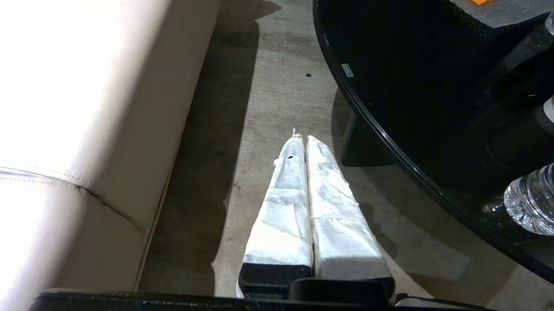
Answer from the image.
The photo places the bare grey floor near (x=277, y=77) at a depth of 0.950 meters.
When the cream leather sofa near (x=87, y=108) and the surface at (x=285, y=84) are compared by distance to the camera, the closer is the cream leather sofa near (x=87, y=108).
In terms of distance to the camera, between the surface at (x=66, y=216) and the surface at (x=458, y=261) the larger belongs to the surface at (x=458, y=261).
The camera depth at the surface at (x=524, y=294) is 0.698 meters.
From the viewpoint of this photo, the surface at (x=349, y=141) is 0.684 meters away.
